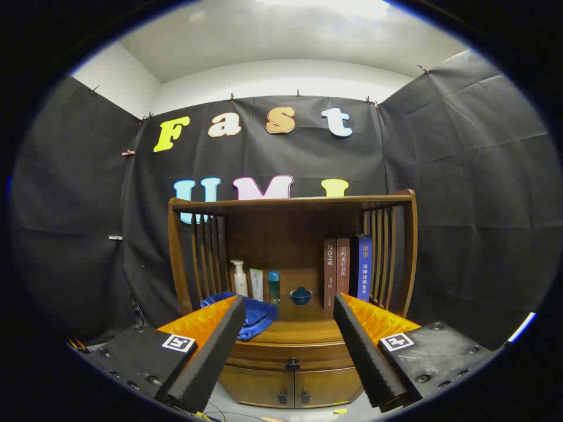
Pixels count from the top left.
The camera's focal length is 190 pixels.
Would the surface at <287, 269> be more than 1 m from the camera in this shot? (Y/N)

N

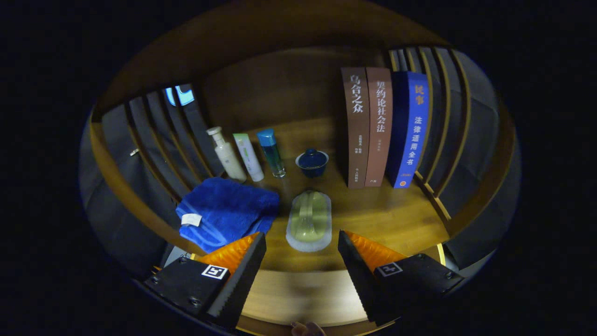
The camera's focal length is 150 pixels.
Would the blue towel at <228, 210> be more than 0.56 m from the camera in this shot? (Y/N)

N

